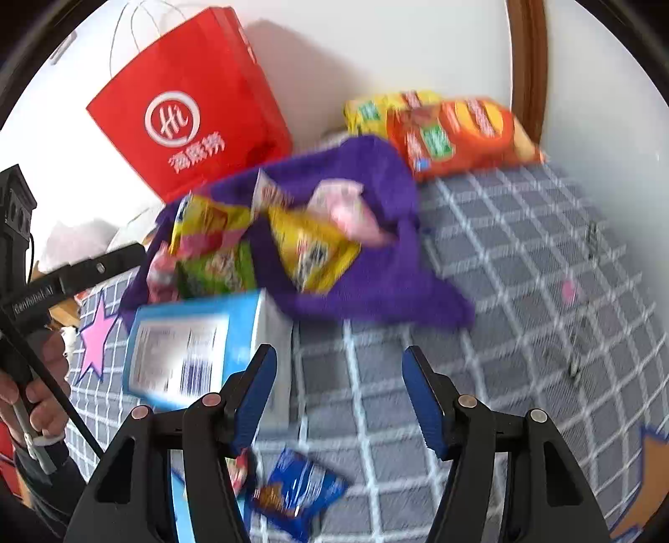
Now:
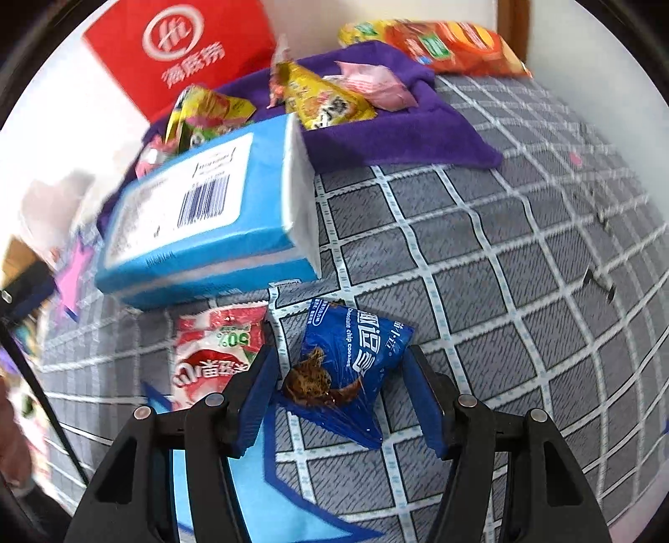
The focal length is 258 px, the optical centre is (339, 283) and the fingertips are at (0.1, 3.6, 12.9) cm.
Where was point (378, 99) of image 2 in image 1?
[359, 240]
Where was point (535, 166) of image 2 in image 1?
[510, 321]
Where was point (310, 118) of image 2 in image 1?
[291, 266]
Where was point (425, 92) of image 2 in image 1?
[404, 238]
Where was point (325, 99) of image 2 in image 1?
[304, 248]
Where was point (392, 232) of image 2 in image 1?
[346, 400]
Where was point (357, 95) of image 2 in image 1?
[338, 236]
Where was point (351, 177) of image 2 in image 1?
[324, 331]
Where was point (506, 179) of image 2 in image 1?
[472, 340]
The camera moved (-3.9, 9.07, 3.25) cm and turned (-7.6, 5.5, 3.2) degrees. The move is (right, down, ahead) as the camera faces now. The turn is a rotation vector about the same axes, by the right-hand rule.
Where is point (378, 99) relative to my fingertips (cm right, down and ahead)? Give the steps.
Same point in image 1: (359, 240)
Lens distortion: too large to triangulate
Estimated depth ~ 17.4 cm
Right of the camera ~ 3.2 cm
Down from the camera ~ -15.5 cm
Offset = (right, down, depth) - fingertips = (3.2, -15.5, 17.4) - (0.1, 3.6, 12.9) = (3.1, -19.1, 4.5) cm
Between the fingers? no
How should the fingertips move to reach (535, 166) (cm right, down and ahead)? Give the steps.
Same point in image 1: (510, 321)
Lens distortion: too large to triangulate
Estimated depth ~ 14.3 cm
Right of the camera ~ 15.5 cm
Down from the camera ~ -9.2 cm
Offset = (right, down, depth) - fingertips = (15.5, -9.2, 14.3) - (0.1, 3.6, 12.9) = (15.4, -12.8, 1.4) cm
Between the fingers? no
